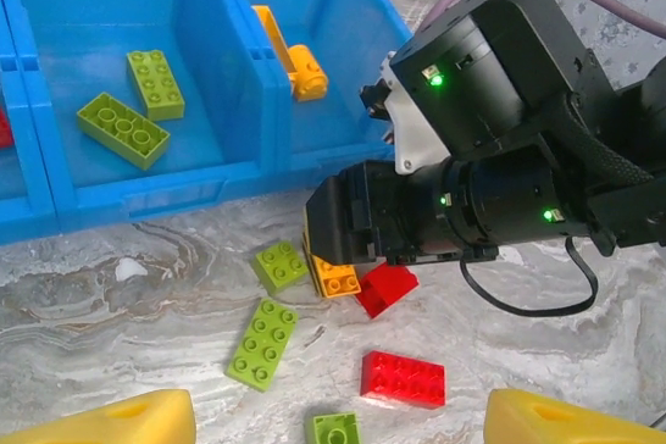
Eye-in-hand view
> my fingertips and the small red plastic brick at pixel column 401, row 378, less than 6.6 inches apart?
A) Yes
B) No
B
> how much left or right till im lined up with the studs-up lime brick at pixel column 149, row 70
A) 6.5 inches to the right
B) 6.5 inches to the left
B
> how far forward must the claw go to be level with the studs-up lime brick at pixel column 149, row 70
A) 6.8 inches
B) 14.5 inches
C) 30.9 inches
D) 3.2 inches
B
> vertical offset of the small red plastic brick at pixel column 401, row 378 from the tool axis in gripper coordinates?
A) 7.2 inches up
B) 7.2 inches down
B
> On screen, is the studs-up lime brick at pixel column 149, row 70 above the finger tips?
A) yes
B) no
A
